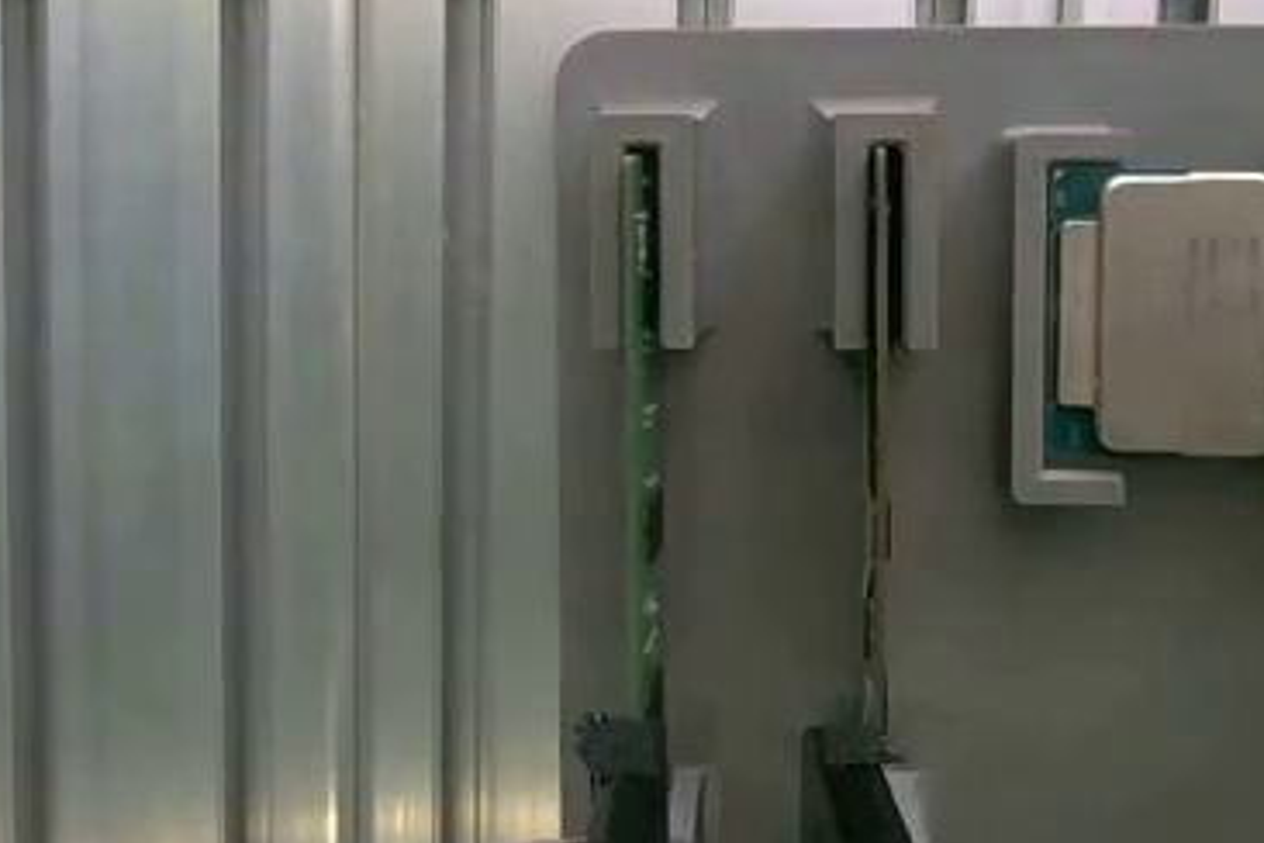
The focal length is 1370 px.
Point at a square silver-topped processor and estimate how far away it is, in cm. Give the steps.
Position in the image: (1227, 271)
Edge pixels: (1224, 174), (1224, 454)
Size in pixels = 454 - 174 = 280 px
Actual size ≈ 4.3 cm
Depth = focal length * actual size / size in pixels = 1370 * 4.3 / 280 = 21.0 cm
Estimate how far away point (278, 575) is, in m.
0.239
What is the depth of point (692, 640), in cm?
22.7
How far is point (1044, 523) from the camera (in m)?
0.222
